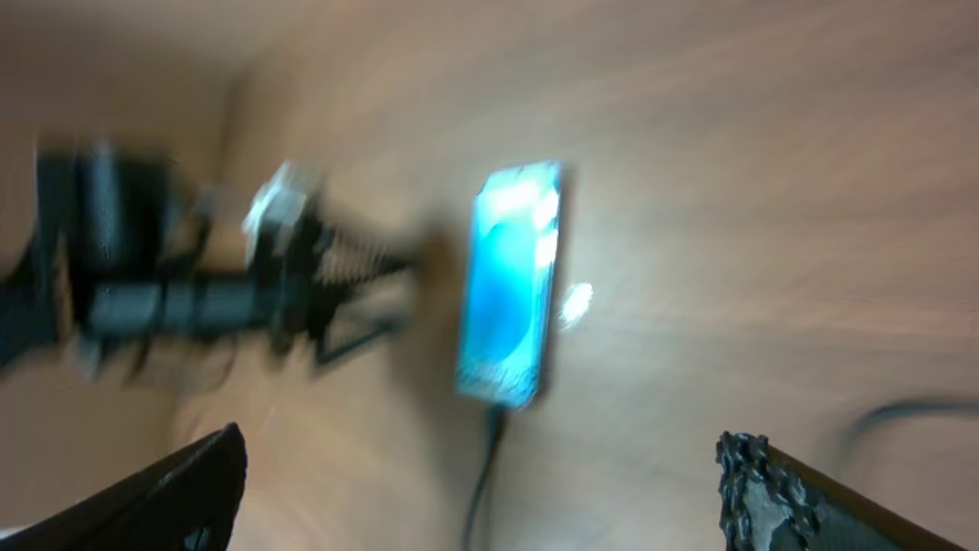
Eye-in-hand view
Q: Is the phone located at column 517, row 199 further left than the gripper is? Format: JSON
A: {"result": false}
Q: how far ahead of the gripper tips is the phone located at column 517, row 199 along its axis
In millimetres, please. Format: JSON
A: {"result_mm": 245}
